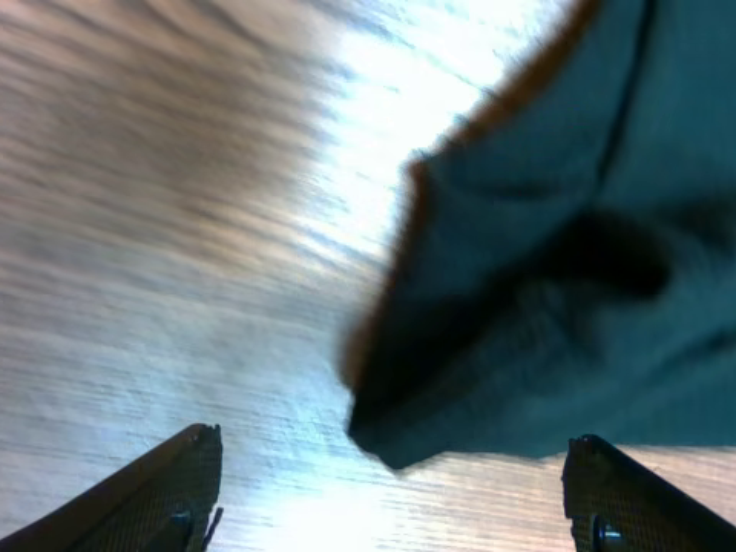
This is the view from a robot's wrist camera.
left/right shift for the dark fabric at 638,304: Right 66 millimeters.
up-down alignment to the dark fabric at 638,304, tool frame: Up 7 millimeters.
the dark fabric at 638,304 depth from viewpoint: 134 millimeters.
